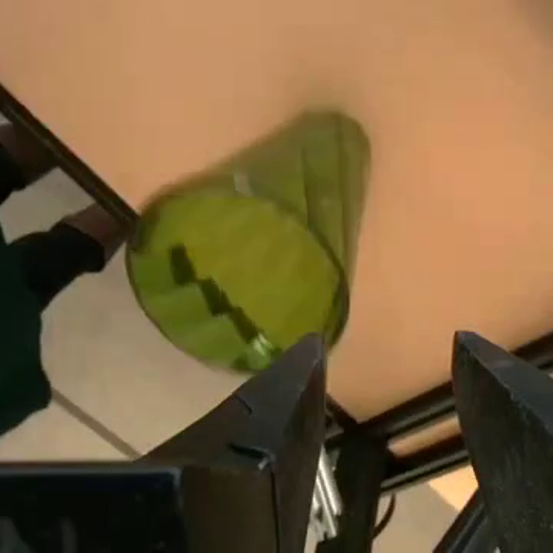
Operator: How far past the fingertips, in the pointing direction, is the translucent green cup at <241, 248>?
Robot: Approx. 4.2 in.
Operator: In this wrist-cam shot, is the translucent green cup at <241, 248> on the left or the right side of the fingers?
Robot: Left!
